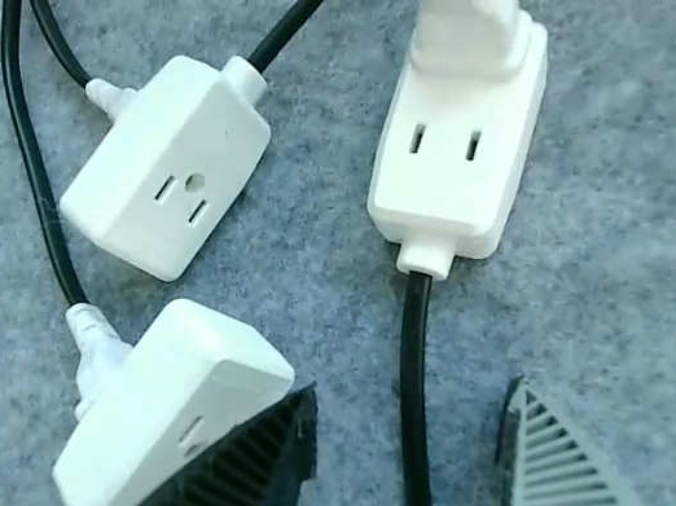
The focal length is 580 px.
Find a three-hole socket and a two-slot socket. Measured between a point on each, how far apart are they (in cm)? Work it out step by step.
Three-hole socket: at (170, 170), depth: about 15.3 cm
Two-slot socket: at (460, 144), depth: about 13.6 cm
Gap in the image plane: about 7.3 cm
Depth gap = 15.3 - 13.6 = 1.7 cm
Straight-line distance = sqrt(gap in the image plane^2 + depth gap^2) = sqrt(7.3^2 + 1.7^2) = 7.5 cm
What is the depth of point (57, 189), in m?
0.218
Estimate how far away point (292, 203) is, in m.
0.179
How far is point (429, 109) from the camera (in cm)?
14.0
